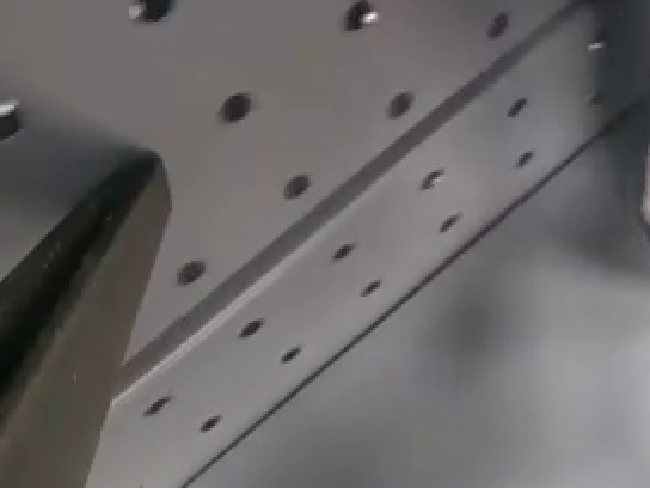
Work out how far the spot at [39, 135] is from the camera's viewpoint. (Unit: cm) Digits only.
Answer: 10.8
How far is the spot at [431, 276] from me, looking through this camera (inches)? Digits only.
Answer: 7.9
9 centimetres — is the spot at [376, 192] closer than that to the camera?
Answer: no
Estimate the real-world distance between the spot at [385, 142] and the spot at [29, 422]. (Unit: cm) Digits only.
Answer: 8.8
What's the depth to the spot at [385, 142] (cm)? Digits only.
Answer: 15.2
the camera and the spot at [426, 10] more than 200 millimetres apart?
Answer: no
